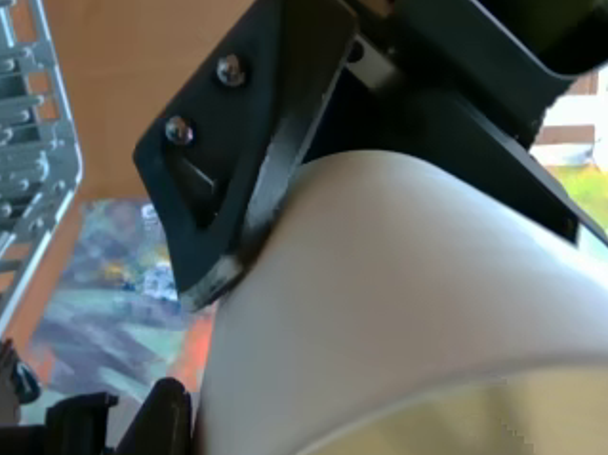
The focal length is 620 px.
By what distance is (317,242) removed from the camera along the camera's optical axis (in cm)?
9.1

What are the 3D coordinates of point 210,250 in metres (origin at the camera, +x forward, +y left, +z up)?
(0.108, 0.017, -0.004)

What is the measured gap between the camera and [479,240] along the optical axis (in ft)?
0.282

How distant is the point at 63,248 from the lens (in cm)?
100.4

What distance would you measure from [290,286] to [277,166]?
0.033 metres

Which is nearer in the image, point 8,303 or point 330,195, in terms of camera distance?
point 330,195

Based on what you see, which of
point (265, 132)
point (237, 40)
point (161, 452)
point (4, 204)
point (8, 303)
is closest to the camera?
point (161, 452)

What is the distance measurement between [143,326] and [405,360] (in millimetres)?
1069

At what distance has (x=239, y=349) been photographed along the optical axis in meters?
0.081

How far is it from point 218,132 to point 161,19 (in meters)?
0.805

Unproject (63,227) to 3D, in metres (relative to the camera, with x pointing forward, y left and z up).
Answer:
(0.991, 0.401, -0.001)

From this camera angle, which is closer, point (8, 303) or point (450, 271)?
point (450, 271)

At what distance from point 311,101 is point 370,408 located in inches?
2.90

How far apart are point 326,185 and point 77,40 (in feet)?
2.853

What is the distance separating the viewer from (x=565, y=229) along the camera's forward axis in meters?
0.164

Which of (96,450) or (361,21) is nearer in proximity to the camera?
(361,21)

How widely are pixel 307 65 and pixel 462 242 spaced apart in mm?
57

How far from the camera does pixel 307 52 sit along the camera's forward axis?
0.416ft

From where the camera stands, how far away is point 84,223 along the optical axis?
0.996 m

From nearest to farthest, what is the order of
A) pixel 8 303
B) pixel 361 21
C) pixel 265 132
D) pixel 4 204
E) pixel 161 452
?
1. pixel 161 452
2. pixel 265 132
3. pixel 361 21
4. pixel 8 303
5. pixel 4 204

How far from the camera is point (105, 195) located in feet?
3.222

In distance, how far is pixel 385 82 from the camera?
16.0cm

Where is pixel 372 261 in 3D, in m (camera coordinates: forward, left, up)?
(0.083, -0.008, -0.004)
